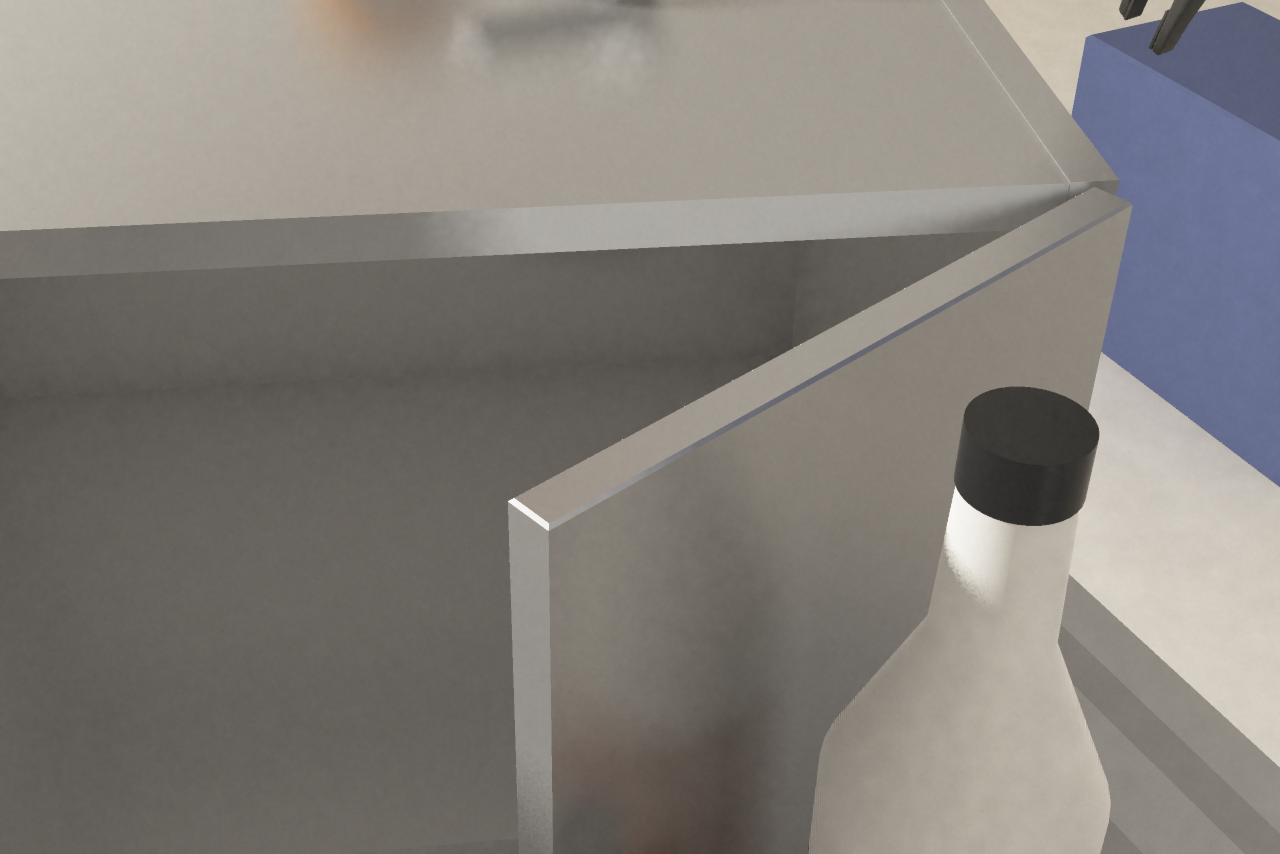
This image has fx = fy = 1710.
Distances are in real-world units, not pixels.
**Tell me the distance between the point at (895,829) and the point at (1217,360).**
166.9 cm

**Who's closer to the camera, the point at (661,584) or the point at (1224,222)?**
the point at (661,584)

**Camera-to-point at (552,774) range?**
42.0 cm

